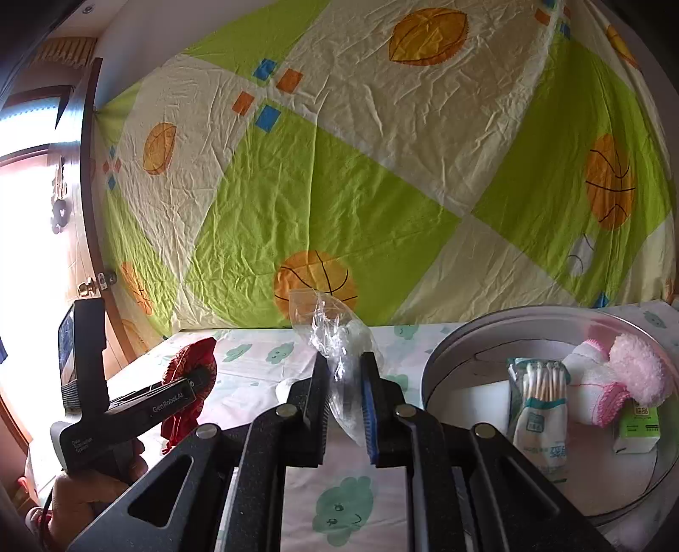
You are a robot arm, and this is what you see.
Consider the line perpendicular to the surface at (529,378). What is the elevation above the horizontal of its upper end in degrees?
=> 75 deg.
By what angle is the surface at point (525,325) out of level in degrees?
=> 89 deg.
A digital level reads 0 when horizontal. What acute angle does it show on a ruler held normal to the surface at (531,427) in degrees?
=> 62 deg.
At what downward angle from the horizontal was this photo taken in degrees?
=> 14 deg.
